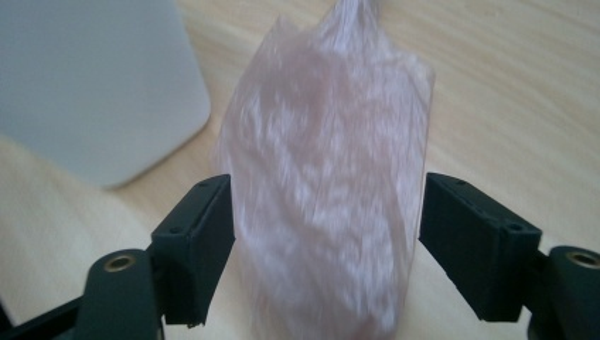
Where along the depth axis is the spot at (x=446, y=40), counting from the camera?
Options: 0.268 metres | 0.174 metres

0.268 metres

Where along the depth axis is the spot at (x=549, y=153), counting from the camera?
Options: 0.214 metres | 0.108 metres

0.214 metres

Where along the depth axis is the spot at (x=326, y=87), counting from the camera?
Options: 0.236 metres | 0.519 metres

0.236 metres

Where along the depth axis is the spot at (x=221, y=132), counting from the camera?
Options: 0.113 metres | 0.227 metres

0.227 metres

